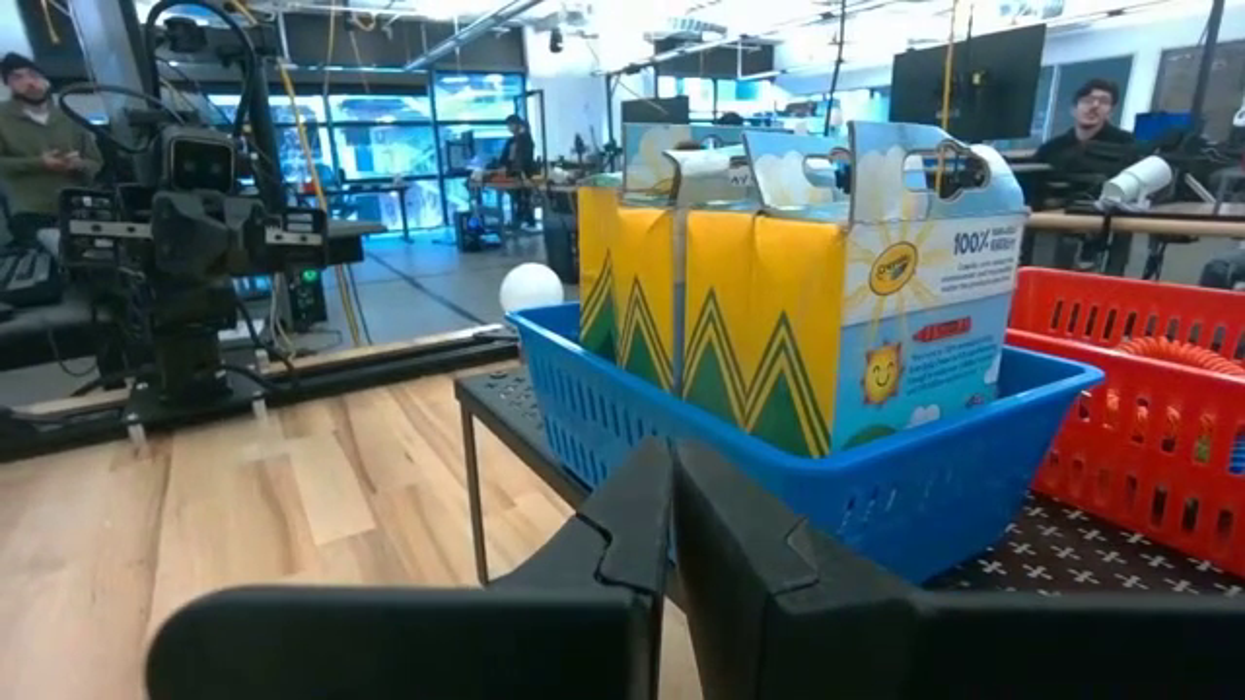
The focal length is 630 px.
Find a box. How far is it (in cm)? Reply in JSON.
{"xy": [849, 292], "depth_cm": 12.7}
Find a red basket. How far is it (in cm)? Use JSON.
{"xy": [1142, 465], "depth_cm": 17.8}
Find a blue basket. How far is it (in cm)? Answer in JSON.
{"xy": [919, 494], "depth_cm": 13.7}
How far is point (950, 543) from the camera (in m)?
0.159
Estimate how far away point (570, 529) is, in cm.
7.1
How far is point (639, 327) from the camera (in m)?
0.188
